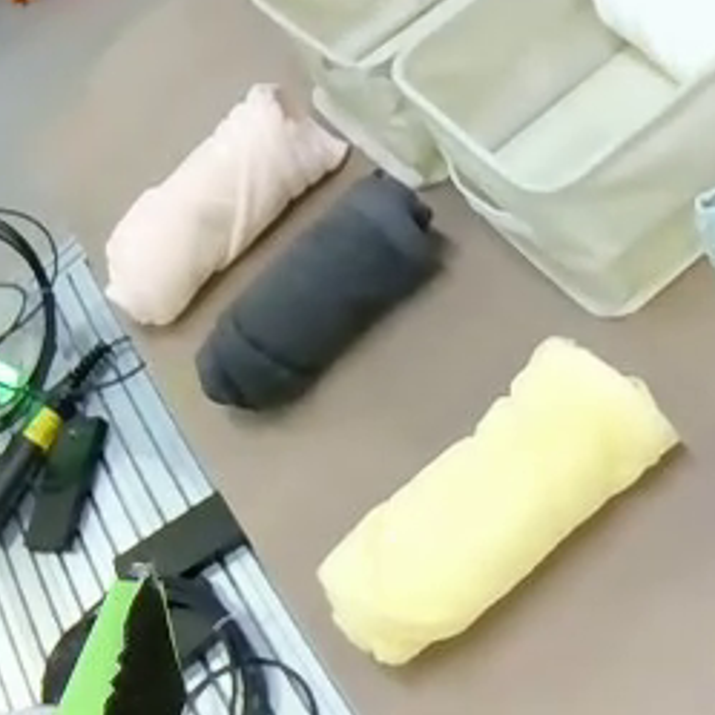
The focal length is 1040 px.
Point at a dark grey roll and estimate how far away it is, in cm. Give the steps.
Position in the image: (366, 254)
Edge pixels: (210, 397), (424, 201)
Size in pixels = sqrt((424 - 210)^2 + (397 - 201)^2) = 290 px
True size ≈ 21.4 cm
Distance = focal length * true size / size in pixels = 1040 * 21.4 / 290 = 76.7 cm
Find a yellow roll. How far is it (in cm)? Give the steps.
Position in the image: (575, 432)
Edge pixels: (353, 641), (626, 377)
Size in pixels = sqrt((626 - 353)^2 + (641 - 377)^2) = 380 px
True size ≈ 21.9 cm
Distance = focal length * true size / size in pixels = 1040 * 21.9 / 380 = 59.9 cm
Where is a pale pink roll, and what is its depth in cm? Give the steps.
Position in the image: (265, 153)
Edge pixels: (115, 302), (304, 117)
Size in pixels = sqrt((304 - 115)^2 + (302 - 117)^2) = 264 px
True size ≈ 22.6 cm
Distance = focal length * true size / size in pixels = 1040 * 22.6 / 264 = 89.0 cm
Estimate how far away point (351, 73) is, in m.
0.785
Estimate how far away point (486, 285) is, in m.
0.766
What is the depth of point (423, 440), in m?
0.709
